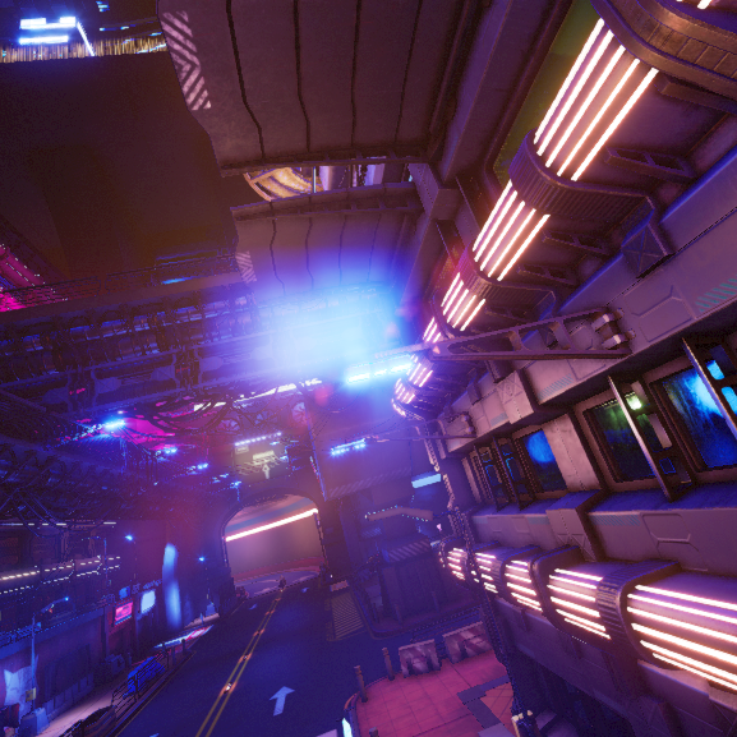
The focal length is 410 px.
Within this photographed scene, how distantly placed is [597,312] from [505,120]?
394 centimetres

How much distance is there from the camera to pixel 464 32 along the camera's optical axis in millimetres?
5966

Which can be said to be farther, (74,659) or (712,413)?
(74,659)

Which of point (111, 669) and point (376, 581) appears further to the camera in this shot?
point (376, 581)

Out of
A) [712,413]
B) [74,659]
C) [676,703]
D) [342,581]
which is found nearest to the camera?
[712,413]

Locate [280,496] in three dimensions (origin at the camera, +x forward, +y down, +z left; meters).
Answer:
(58.06, 17.95, 12.52)

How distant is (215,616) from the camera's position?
44284 millimetres

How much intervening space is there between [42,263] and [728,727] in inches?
2724

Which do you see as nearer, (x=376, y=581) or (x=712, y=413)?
(x=712, y=413)

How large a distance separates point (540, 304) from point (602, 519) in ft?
10.4

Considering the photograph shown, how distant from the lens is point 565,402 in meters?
6.58

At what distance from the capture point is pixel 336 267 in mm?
11487

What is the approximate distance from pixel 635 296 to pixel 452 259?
4778 mm

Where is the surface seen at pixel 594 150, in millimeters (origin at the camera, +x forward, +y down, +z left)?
(3760, -2024, -2086)

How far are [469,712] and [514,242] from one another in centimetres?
1390

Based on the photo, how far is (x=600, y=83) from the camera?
3.32m

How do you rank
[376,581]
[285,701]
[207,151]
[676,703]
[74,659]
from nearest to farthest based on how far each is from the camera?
[676,703], [285,701], [74,659], [376,581], [207,151]

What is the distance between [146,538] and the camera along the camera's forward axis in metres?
48.0

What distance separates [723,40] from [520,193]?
1.93m

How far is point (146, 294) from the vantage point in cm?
1997

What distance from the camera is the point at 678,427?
507 centimetres

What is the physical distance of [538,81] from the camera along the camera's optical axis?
6.04 m

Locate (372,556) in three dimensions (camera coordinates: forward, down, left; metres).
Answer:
(45.99, 20.76, -0.37)
